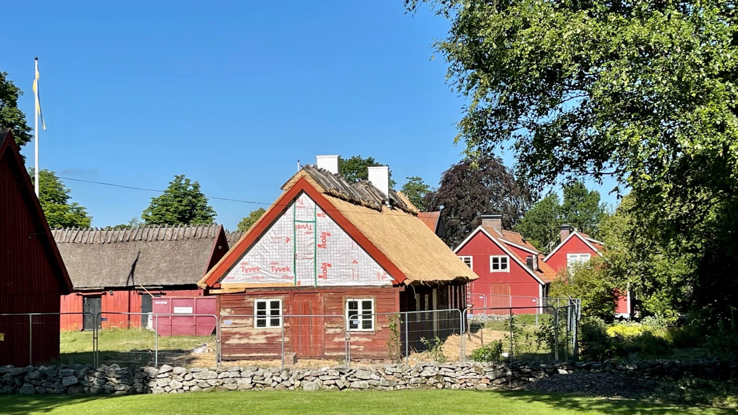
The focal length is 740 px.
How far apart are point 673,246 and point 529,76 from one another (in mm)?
14653

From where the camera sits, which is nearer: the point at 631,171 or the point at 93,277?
the point at 631,171

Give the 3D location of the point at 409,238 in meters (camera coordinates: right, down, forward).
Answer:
(1.66, 1.26, 30.14)

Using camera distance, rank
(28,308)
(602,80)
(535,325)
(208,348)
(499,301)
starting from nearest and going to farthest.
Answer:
1. (602,80)
2. (28,308)
3. (208,348)
4. (535,325)
5. (499,301)

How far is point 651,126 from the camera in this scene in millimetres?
13359

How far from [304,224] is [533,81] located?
37.4 ft

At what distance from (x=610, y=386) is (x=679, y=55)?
8.26 meters

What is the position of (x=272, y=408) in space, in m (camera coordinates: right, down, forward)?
(-1.95, 4.06, 14.99)

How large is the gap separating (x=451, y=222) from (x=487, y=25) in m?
58.6

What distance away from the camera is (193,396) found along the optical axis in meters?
17.3

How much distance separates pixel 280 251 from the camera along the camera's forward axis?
24766mm

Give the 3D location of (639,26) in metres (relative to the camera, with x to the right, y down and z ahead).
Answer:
(4.77, -3.20, 13.08)

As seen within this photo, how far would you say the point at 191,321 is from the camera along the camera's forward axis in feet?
119

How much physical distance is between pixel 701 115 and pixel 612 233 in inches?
1145

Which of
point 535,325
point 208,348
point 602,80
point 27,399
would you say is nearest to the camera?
point 602,80

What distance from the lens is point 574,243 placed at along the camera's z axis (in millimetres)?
59750

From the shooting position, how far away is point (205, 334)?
3625 centimetres

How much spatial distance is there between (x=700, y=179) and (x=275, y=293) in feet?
47.2

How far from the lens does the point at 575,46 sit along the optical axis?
1376 centimetres

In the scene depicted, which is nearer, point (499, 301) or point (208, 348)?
point (208, 348)

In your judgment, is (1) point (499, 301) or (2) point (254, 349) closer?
(2) point (254, 349)

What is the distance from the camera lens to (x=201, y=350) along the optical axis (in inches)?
1080

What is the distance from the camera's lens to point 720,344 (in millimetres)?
23516
